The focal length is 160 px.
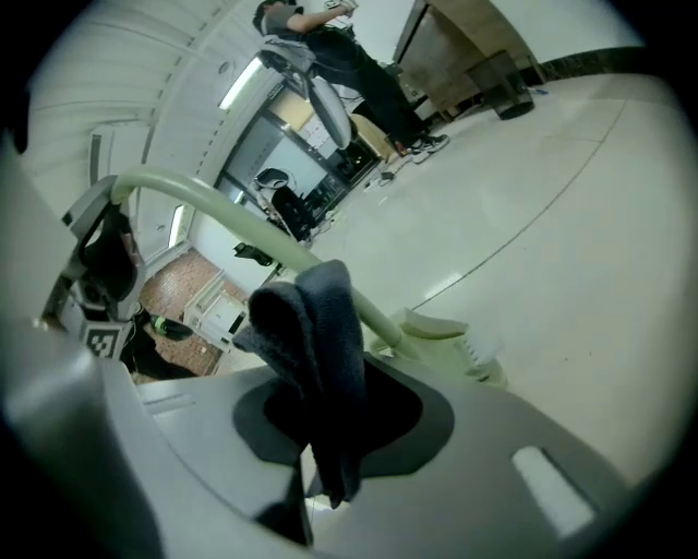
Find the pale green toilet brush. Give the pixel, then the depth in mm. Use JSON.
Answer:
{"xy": [208, 206], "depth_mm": 77}

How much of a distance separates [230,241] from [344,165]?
10.343 ft

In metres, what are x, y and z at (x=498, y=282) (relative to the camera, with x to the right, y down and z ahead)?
(0.202, 0.010, 0.179)

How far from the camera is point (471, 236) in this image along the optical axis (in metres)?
0.26

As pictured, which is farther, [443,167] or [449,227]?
[443,167]

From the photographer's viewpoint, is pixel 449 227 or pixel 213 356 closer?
pixel 449 227

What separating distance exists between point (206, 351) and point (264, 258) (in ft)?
8.00

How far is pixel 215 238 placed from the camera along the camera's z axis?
3431 mm

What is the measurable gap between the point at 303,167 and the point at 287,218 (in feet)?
5.38

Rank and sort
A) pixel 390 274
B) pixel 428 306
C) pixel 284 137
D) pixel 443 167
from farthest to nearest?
pixel 284 137
pixel 443 167
pixel 390 274
pixel 428 306

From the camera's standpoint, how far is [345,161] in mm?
2807

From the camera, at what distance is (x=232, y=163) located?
9.121 ft

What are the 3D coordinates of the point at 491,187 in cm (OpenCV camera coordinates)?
(32.5, -20.1, 28.4)

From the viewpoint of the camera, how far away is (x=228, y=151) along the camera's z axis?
8.442 feet

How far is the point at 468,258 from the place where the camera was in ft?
0.80

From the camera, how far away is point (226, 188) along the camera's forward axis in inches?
121.30

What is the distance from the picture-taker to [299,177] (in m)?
3.02

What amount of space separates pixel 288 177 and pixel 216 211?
84.18 inches

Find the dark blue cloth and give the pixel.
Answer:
(312, 328)
